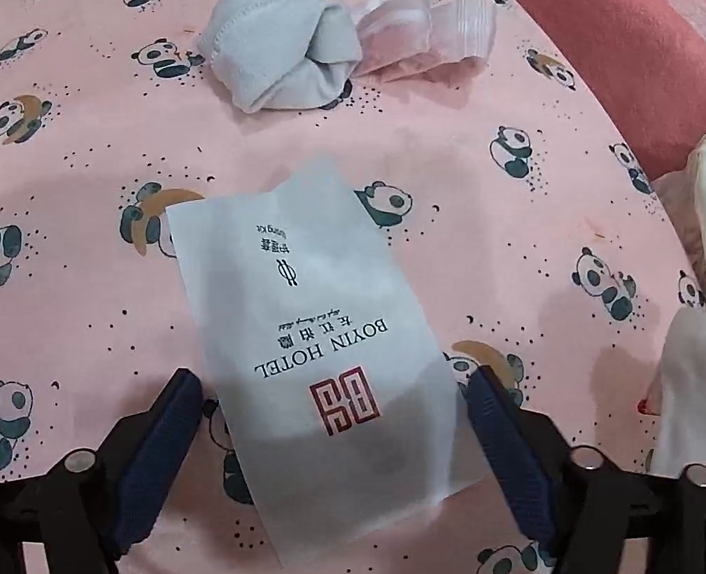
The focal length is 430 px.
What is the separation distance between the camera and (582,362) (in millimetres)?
141

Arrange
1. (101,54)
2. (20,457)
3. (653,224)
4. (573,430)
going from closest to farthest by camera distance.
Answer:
(20,457) < (573,430) < (101,54) < (653,224)

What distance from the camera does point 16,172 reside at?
0.421ft

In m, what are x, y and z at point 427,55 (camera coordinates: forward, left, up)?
(0.158, -0.032, 0.095)

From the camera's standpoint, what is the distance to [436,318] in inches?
5.41

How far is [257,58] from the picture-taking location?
13.6cm

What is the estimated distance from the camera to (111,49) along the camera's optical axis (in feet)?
0.525

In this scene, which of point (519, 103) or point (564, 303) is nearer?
point (564, 303)

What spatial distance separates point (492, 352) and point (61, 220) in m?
0.155

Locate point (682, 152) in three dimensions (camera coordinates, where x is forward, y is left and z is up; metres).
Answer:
(0.293, -0.302, 0.115)

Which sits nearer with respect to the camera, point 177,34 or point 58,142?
point 58,142

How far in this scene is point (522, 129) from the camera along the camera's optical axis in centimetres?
18.4

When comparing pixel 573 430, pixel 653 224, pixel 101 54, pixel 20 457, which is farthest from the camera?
pixel 653 224

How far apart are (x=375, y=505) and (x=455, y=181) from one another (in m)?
0.119

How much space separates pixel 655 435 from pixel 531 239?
9.8cm

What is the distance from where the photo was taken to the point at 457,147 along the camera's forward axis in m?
0.170

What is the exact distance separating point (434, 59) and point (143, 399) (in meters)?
0.165

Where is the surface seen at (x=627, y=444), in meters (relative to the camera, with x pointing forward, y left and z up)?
(0.131, -0.104, -0.061)

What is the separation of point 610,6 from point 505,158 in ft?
0.898

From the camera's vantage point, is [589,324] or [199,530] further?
[589,324]

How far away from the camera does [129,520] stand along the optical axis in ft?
0.213

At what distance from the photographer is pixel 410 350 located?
13.1 centimetres

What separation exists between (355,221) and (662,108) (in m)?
0.343
